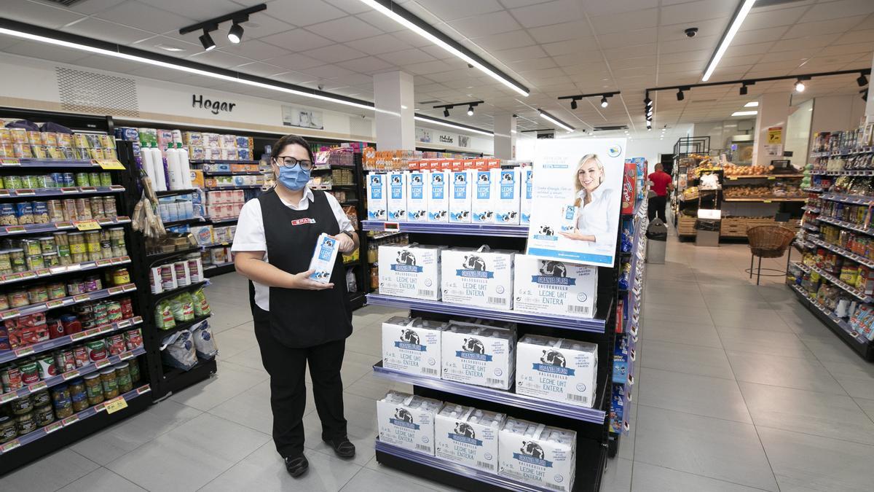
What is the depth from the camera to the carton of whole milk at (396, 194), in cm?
250.4
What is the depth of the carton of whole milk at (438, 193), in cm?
239.3
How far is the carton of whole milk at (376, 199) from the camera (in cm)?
256.4
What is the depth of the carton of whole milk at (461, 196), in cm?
233.2
